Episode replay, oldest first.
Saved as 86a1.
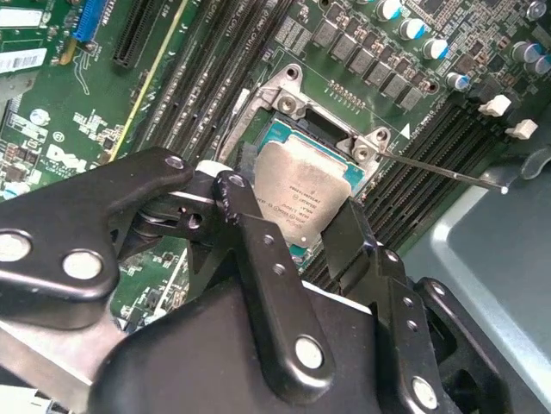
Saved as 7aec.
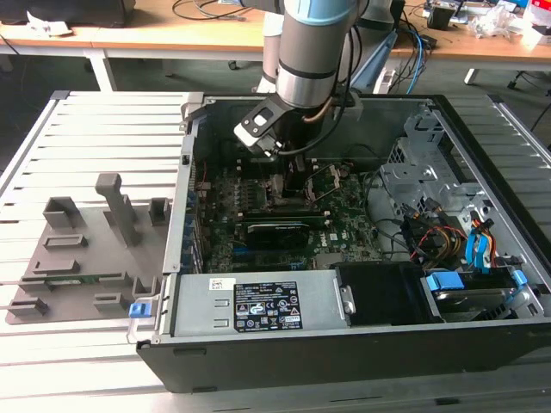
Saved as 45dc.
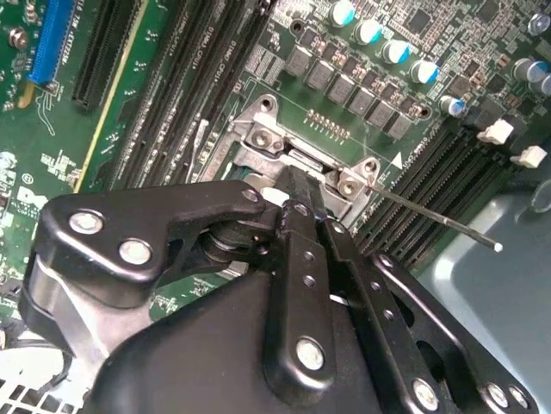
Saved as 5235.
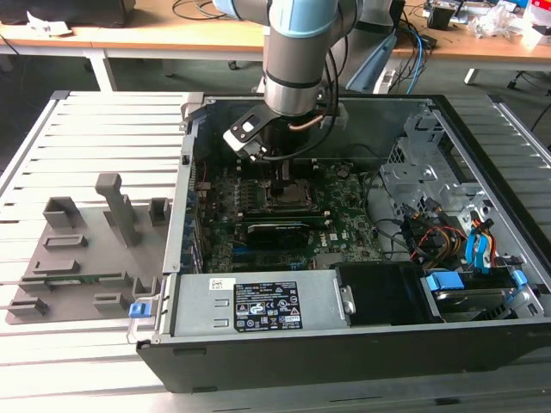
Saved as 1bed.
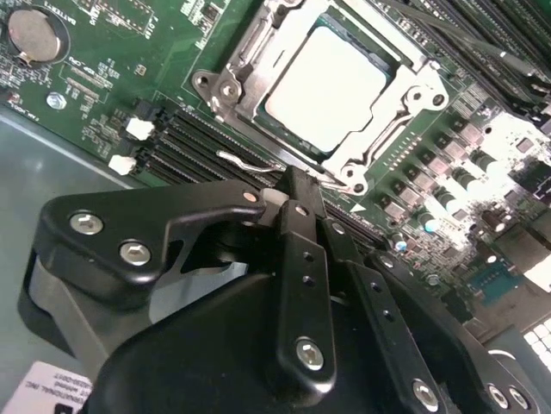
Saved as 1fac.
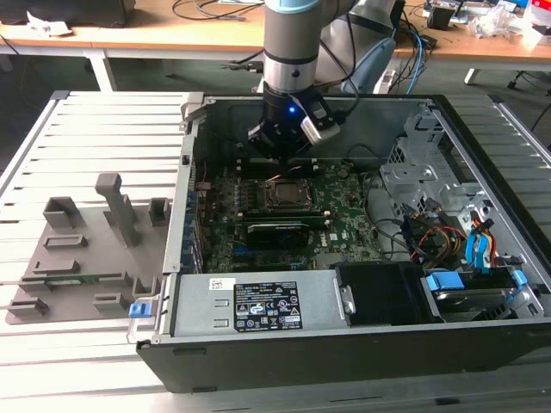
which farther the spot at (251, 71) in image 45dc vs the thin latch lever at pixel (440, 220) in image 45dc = spot at (251, 71) in image 45dc
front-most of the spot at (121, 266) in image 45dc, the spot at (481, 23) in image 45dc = spot at (121, 266) in image 45dc
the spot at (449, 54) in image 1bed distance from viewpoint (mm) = 151
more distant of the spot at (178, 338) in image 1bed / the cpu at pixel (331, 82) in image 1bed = cpu at pixel (331, 82) in image 1bed
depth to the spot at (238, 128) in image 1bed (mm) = 166
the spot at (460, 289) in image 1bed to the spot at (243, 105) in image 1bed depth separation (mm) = 66
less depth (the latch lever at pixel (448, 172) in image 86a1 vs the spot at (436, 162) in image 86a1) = latch lever at pixel (448, 172) in image 86a1
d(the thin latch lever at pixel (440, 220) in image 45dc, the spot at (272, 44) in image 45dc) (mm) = 95
